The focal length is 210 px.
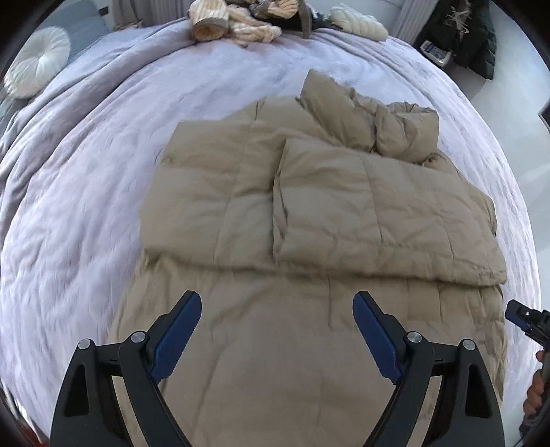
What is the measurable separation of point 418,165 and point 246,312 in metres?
0.301

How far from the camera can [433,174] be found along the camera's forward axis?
22.4cm

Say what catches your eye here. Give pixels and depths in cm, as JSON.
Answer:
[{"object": "tan coat", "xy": [309, 213], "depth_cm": 17.9}]

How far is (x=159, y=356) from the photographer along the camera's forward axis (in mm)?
60

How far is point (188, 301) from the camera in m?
0.093

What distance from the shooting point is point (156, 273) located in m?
0.164

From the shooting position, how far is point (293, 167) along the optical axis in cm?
20.1

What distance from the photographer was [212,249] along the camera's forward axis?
0.579ft

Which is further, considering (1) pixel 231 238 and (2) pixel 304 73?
(2) pixel 304 73

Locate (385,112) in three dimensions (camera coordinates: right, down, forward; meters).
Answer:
(0.154, -0.170, 0.234)

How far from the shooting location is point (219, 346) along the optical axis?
147 millimetres

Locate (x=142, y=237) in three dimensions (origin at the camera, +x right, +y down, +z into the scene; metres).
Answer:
(-0.126, 0.003, 0.172)

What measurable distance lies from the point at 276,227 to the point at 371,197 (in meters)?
0.099

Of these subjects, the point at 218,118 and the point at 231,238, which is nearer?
the point at 231,238

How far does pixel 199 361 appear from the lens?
0.455 feet

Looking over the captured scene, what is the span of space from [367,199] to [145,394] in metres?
0.213

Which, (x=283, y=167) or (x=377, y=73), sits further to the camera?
(x=377, y=73)

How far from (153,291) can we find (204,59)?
1.725 feet
